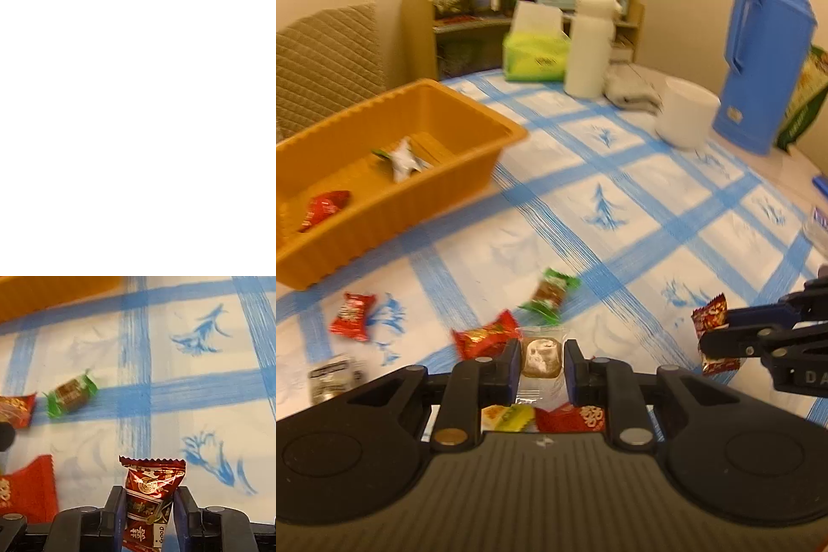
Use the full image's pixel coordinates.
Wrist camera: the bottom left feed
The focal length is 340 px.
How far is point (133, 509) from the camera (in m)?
0.142
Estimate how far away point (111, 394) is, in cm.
26.2
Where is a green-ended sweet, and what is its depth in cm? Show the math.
Pixel: (71, 393)
Edges: (46, 409), (95, 384)
Apparent span = √((95 − 46)² + (409 − 384)²) = 55 px
Real span ≈ 4.2 cm
Depth = focal length × real span / apparent span = 340 × 4.2 / 55 = 26.0 cm
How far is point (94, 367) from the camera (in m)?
0.281
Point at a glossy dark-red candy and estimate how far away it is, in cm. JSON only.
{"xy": [151, 505], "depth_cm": 14.1}
